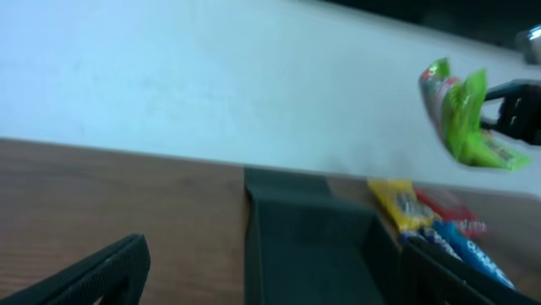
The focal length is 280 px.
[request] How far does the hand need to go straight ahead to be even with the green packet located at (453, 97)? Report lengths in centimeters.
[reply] 24.2 centimeters
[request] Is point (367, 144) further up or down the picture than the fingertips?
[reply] up
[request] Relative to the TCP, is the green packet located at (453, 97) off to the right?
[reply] yes
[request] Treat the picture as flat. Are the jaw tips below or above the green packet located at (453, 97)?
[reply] below
